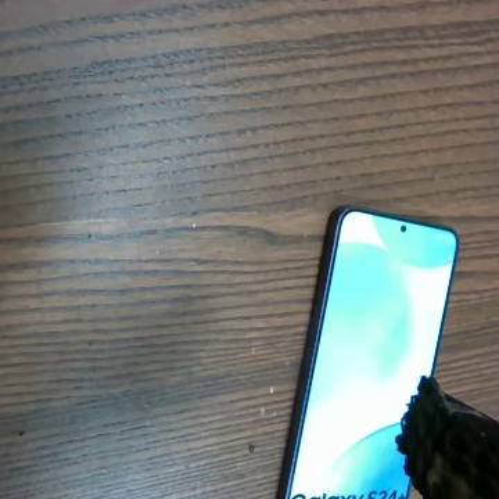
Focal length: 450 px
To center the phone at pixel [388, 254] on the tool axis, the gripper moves 9.1 centimeters right and 2.5 centimeters down.
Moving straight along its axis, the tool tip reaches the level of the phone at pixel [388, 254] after 12.4 centimeters.
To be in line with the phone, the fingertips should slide 9.1 centimeters right.
